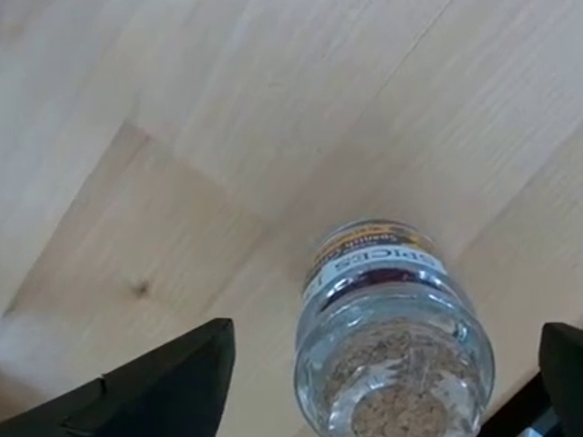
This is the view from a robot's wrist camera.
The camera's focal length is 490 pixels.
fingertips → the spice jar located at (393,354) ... 2.6 cm
